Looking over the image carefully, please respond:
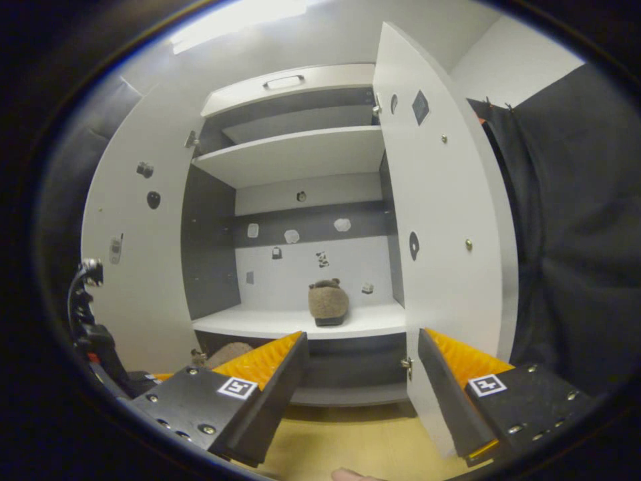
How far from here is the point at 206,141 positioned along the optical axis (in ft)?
1.67

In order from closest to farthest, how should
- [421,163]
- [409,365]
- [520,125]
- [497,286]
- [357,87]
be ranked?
[497,286]
[421,163]
[409,365]
[357,87]
[520,125]

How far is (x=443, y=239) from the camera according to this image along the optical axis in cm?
17.7

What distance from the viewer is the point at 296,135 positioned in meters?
0.45

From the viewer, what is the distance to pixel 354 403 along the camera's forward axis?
32.0 cm

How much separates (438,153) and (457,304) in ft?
0.52

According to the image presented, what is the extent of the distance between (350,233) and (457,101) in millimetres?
571

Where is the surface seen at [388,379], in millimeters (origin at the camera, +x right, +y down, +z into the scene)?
(143, 380, 395)

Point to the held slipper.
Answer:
[228,351]

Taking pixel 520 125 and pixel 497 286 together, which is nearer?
pixel 497 286

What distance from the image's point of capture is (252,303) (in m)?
0.70

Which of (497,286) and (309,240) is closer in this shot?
(497,286)

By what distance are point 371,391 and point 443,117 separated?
55.3 cm

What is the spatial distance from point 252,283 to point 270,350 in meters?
0.63

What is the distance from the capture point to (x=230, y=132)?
1.952 feet

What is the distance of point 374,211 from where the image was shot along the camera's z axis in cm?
66.0

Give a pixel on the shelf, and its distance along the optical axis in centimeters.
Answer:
(254, 322), 45.7 centimeters

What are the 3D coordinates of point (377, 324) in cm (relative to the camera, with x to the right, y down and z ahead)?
(10.7, 18.9, 38.2)

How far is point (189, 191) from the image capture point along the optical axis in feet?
1.56
